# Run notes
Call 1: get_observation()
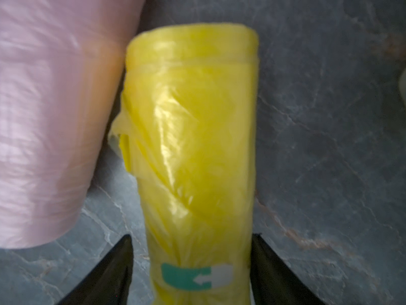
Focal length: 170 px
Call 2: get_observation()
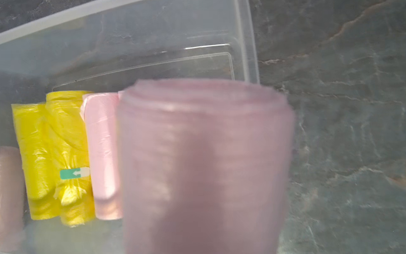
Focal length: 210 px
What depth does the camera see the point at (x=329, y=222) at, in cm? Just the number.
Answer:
20.6
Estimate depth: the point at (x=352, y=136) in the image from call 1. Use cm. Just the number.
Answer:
10.2
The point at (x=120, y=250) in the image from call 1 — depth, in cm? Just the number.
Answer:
7.8
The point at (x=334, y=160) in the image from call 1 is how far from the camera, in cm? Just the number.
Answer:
10.5
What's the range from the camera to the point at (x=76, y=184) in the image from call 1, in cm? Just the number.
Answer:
7.6
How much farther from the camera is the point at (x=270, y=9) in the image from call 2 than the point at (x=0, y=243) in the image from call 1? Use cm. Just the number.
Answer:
13.9
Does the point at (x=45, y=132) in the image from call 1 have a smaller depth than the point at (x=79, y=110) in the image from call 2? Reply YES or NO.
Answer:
YES
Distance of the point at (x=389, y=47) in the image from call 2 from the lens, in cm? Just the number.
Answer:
18.7
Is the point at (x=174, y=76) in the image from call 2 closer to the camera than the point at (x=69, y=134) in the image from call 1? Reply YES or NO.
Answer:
NO
